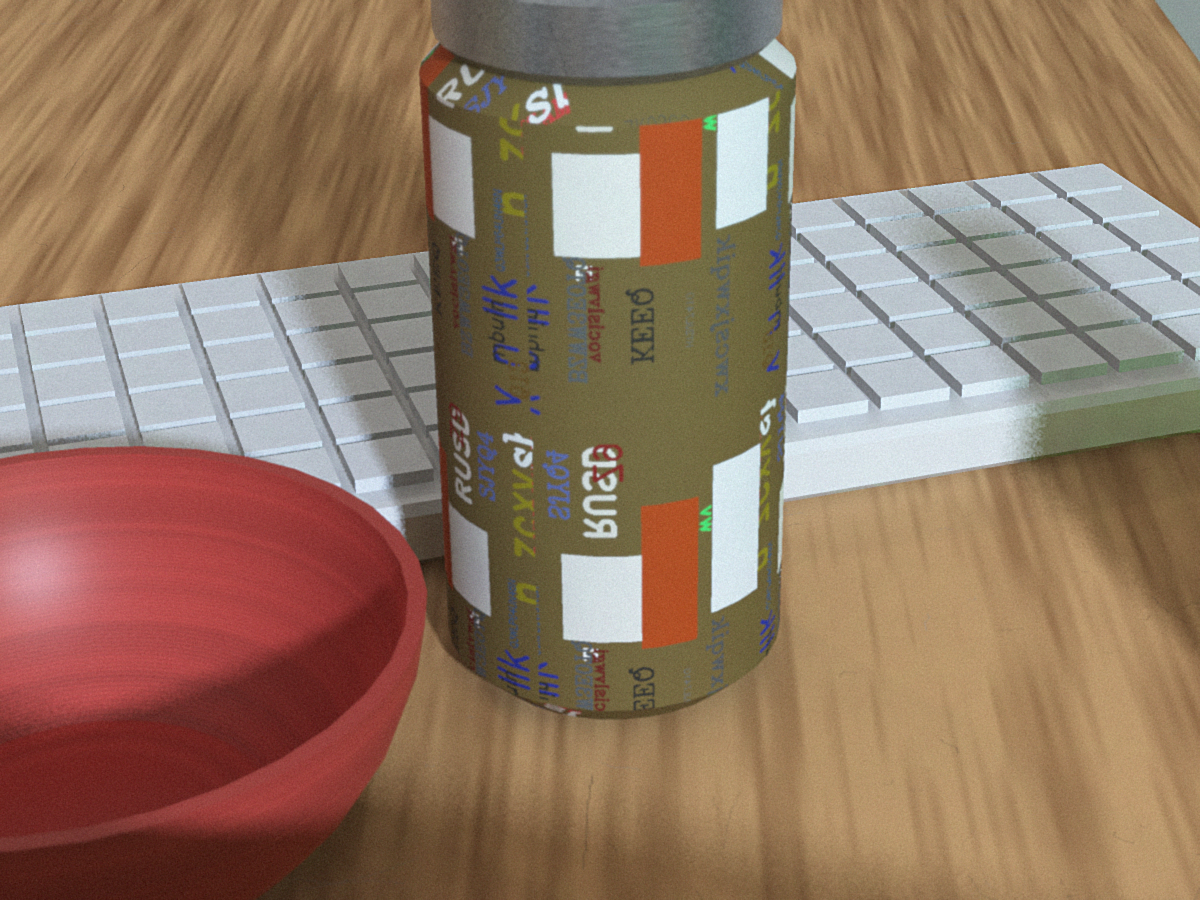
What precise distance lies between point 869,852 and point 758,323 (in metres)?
0.088

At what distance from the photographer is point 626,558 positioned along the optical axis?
0.369 metres

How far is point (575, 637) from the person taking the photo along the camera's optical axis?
1.239ft

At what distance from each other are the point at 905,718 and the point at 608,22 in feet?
0.455

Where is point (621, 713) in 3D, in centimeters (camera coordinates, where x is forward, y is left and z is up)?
(38.6, -0.4, -4.6)

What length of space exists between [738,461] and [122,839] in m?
0.127

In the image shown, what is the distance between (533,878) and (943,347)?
0.611ft

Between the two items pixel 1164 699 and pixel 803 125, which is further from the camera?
pixel 803 125

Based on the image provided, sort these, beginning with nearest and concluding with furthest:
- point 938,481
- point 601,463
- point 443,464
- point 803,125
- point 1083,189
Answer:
point 601,463 → point 443,464 → point 938,481 → point 1083,189 → point 803,125

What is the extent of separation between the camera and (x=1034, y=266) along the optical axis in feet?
1.735

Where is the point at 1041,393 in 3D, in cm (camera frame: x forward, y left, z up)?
(47.5, -9.6, 1.2)

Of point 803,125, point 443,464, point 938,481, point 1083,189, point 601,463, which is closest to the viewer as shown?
point 601,463

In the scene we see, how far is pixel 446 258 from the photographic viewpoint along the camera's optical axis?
361 mm

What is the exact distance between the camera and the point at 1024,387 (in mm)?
477

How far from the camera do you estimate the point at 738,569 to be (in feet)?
1.249

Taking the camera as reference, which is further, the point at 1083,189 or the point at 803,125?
the point at 803,125

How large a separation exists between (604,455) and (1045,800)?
3.73 inches

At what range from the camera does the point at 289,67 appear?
2.393 ft

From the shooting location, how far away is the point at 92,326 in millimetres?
507

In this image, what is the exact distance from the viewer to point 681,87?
0.338m

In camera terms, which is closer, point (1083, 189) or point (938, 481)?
point (938, 481)

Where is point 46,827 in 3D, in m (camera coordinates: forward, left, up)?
(0.360, 0.091, -0.062)

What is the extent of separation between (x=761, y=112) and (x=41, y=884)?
0.158 m
